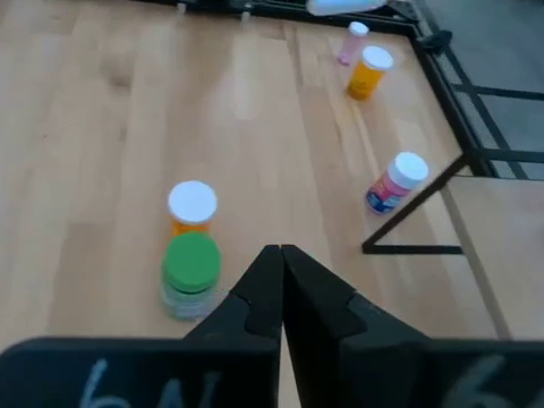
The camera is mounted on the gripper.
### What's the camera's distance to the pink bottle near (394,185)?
16.1 inches.

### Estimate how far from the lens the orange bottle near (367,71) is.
20.5 inches.

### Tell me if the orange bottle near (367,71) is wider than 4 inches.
No.

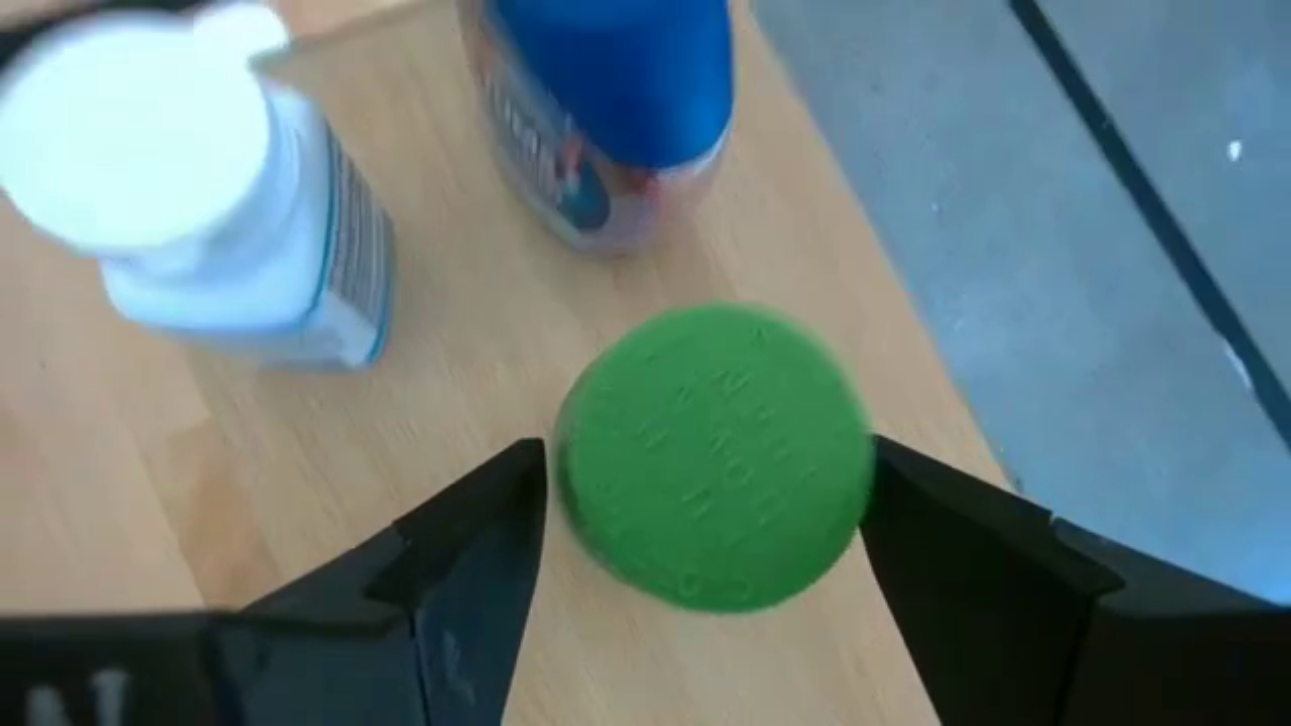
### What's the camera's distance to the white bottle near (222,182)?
3.9 inches.

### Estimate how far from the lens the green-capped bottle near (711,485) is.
3.4 inches.

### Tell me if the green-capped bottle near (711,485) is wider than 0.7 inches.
Yes.

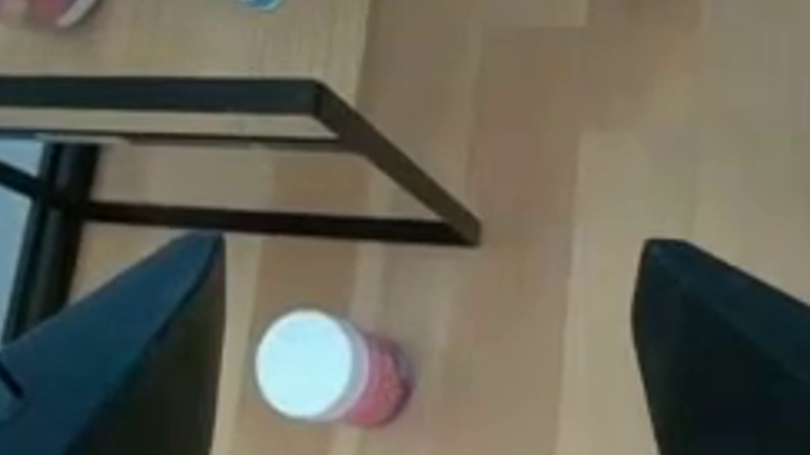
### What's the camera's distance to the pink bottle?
15.0 inches.

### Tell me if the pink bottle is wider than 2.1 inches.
No.

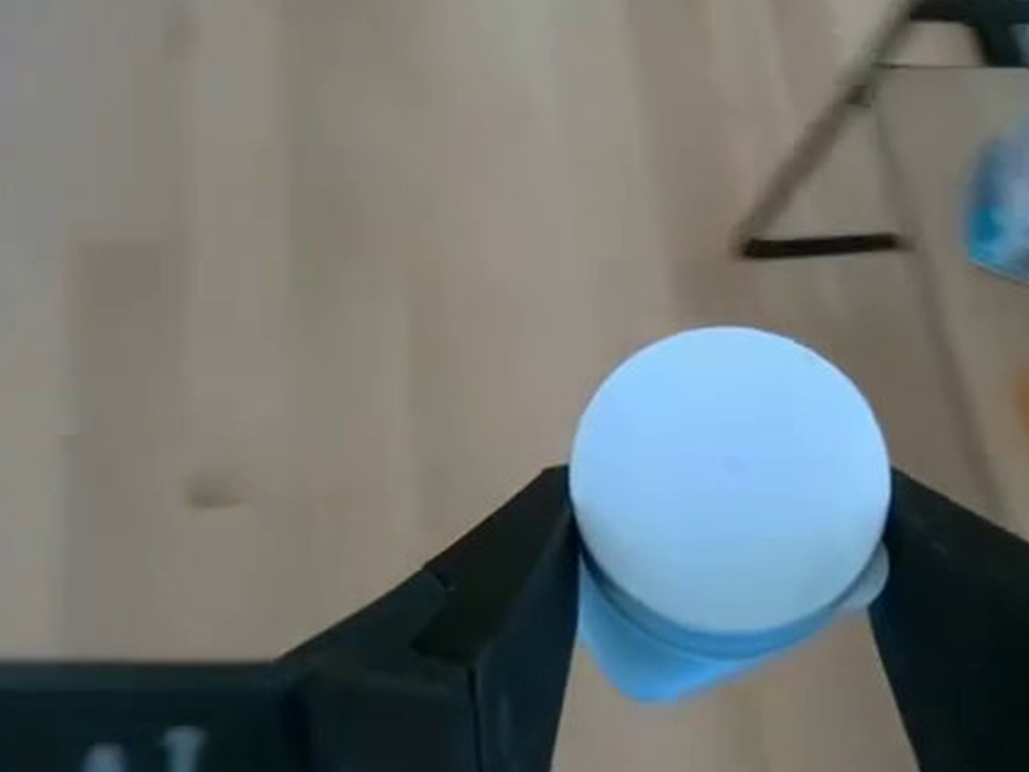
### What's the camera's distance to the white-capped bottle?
3.7 inches.

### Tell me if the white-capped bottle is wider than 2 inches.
No.

